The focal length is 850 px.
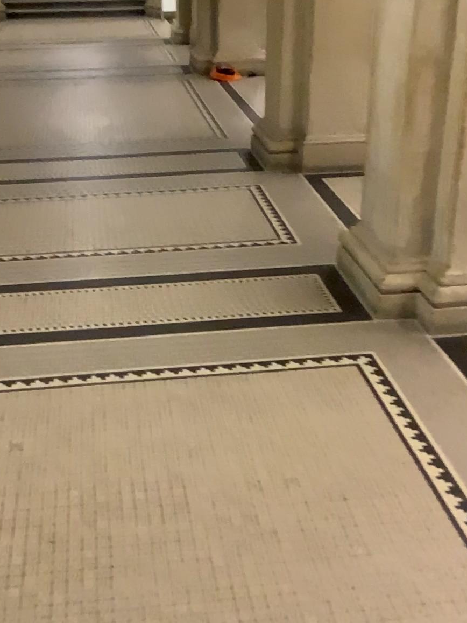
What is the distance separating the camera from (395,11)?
394 cm

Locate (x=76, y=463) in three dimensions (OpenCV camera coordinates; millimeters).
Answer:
(-572, 551, 3129)

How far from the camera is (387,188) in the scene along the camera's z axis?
13.8ft

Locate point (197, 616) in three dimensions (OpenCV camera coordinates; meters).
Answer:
(-0.10, 0.86, 2.48)

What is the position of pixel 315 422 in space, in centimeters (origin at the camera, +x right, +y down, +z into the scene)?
(31, 43, 340)

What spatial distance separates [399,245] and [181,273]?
119 cm

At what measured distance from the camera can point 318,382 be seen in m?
3.69

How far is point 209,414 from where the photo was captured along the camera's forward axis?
344cm

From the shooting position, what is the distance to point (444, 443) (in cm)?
327

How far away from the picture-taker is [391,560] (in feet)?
8.89

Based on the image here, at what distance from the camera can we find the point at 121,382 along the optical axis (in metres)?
3.67

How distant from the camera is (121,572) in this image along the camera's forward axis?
2633 mm

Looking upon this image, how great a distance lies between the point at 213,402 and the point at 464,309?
1354 mm

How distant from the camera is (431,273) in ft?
13.4
